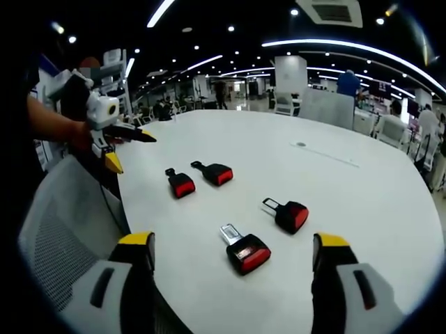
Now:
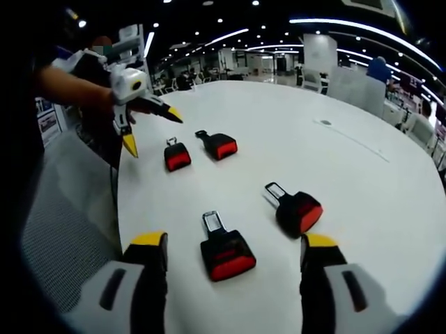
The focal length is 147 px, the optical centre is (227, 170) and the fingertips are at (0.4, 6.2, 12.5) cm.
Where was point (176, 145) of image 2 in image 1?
[178, 175]
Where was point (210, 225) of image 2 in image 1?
[228, 234]
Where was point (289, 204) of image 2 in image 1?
[283, 212]
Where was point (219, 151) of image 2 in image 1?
[219, 178]
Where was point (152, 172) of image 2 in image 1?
[160, 200]
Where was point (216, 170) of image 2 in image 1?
[218, 194]
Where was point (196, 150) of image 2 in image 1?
[197, 179]
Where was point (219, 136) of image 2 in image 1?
[215, 165]
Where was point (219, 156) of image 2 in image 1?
[219, 182]
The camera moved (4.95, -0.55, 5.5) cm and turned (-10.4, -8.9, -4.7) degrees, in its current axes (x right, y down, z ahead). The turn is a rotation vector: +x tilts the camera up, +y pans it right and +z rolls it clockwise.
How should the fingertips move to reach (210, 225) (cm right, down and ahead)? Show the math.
Same point in image 1: (228, 234)
Lens distortion: small
Corrected for the turn = (228, 234) rotated by (10.4, 8.9, 4.7) degrees = (246, 206)
Disparity in x = 246 − 210 = 36 px
Pixels from centre = 246 − 227 = 19 px
Depth = (focal length × move right − pixels from centre × move ahead) / disparity = (147 × 4.95 − 19 × 5.5) / 36 = (727.65 − 104.5) / 36 = 623.15 / 36 = 17.3 cm
Right of the camera ≈ -2.1 cm
Down from the camera ≈ 6.9 cm
From the fingertips = (right, down, depth) − fingertips = (-2.1, 6.9, 17.3) − (0.4, 6.2, 12.5) = (-2.5, 0.7, 4.8) cm
Would the fingertips close on that exact spot? no
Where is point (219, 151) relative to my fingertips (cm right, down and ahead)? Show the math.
Same point in image 1: (219, 178)
Lens distortion: small
Corrected for the turn = (219, 178) rotated by (10.4, 8.9, 4.7) degrees = (242, 151)
Disparity in x = 242 − 219 = 23 px
Pixels from centre = 242 − 227 = 15 px
Depth = (focal length × move right − pixels from centre × move ahead) / disparity = (147 × 4.95 − 15 × 5.5) / 23 = (727.65 − 82.5) / 23 = 645.15 / 23 = 28.1 cm
Right of the camera = (x − centre x) × depth / focal length = (219 − 227) × 28.1 / 147 = -1.5 cm
Down from the camera = (y − centre y) × depth / focal length = (151 − 170) × 28.1 / 147 = -3.6 cm
From the fingertips = (right, down, depth) − fingertips = (-1.5, -3.6, 28.1) − (0.4, 6.2, 12.5) = (-1.9, -9.8, 15.6) cm
Would the fingertips close on that exact spot? no
